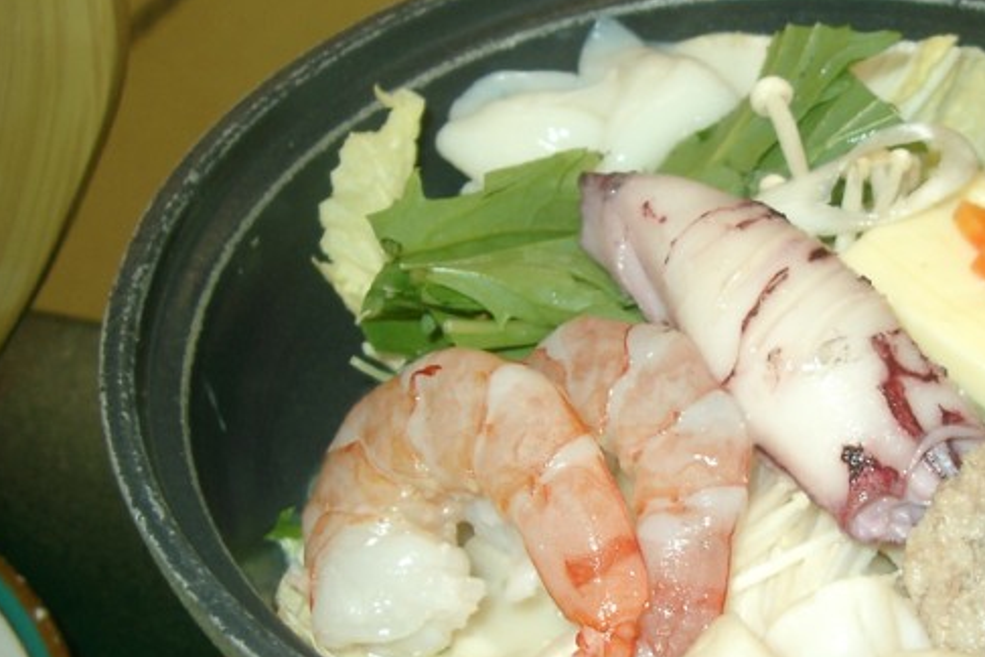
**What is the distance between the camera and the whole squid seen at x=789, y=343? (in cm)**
about 32.4 centimeters

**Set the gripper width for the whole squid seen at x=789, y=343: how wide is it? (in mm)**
about 24 millimeters

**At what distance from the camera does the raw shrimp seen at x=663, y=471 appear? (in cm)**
about 31.7 centimeters

